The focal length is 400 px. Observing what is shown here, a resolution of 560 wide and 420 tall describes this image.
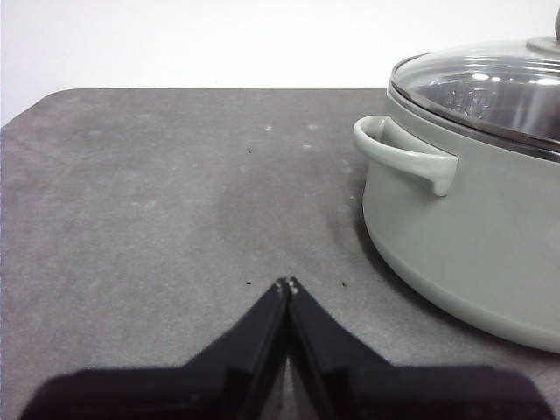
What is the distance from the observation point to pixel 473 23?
724mm

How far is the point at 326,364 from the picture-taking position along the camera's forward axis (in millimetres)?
79

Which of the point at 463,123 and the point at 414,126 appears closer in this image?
the point at 463,123

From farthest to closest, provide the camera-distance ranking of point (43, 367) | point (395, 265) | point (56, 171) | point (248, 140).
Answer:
point (248, 140), point (56, 171), point (395, 265), point (43, 367)

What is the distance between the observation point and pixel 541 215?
0.201 m

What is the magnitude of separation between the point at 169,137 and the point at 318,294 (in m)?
0.346

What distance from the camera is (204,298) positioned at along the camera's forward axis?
11.50 inches

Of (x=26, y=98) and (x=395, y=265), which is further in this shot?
(x=26, y=98)

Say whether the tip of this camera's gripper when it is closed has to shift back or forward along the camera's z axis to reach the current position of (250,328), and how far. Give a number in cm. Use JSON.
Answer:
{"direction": "back", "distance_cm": 3.8}

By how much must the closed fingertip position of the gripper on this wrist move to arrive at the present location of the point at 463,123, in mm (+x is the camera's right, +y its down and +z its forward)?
(95, -73, 81)

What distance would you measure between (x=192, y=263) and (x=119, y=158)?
0.229 m

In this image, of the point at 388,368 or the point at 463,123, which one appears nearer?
the point at 388,368

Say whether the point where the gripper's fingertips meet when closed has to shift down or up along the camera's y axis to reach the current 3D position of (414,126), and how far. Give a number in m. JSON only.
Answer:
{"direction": "up", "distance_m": 0.078}

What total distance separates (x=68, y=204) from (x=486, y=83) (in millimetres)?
404

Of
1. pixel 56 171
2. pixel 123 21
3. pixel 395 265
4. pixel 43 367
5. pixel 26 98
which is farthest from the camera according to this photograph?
pixel 26 98

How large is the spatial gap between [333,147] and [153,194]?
240mm

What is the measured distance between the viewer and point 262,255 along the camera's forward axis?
0.335 meters

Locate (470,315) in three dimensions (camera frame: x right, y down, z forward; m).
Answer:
(0.116, 0.067, 0.253)

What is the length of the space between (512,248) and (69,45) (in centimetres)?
74.4

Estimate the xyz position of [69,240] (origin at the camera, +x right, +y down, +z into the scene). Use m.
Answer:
(-0.188, 0.026, 0.346)

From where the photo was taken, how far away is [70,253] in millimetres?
331

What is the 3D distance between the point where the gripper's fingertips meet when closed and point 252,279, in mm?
182

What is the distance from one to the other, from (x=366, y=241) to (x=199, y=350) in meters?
0.173

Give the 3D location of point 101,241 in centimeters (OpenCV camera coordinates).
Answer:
(-16.1, 2.6, 34.6)

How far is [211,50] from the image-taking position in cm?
71.2

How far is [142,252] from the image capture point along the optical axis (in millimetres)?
334

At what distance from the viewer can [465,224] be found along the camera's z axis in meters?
0.229
